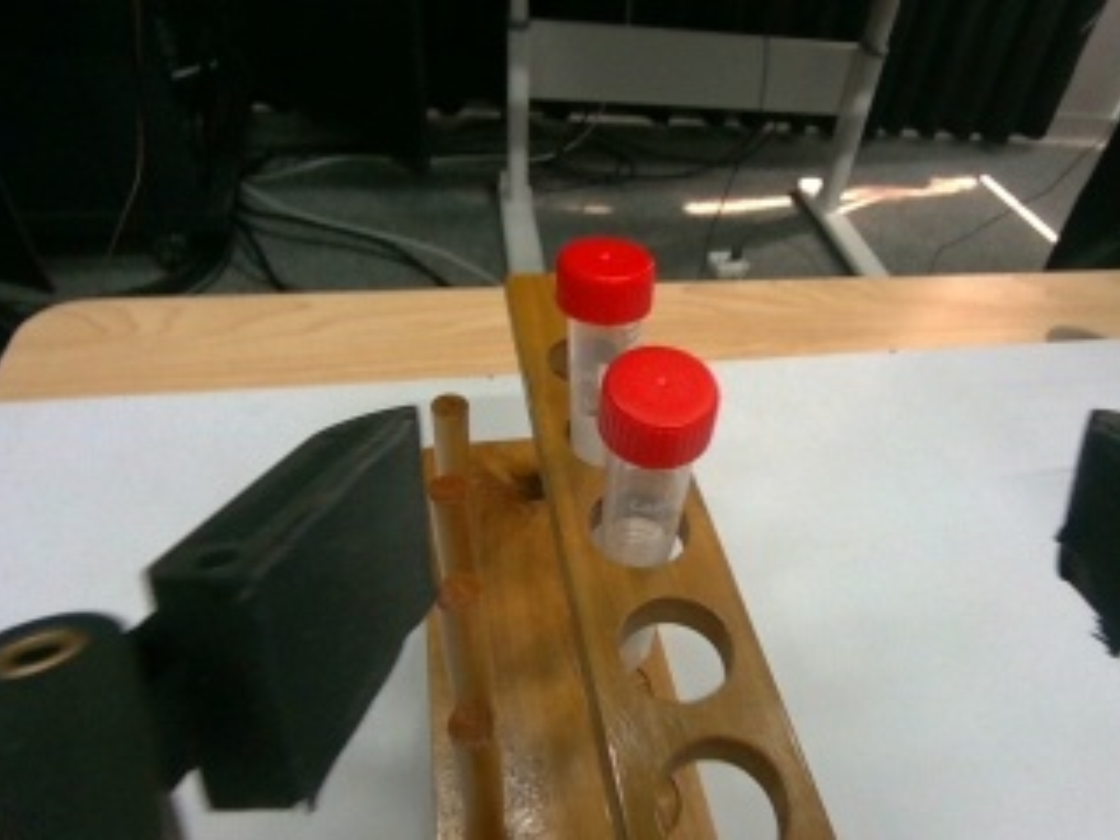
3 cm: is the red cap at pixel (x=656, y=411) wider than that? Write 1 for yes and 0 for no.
0

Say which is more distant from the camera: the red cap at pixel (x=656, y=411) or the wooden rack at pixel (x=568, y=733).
When the red cap at pixel (x=656, y=411) and the wooden rack at pixel (x=568, y=733) are compared by camera distance, the farther is the wooden rack.

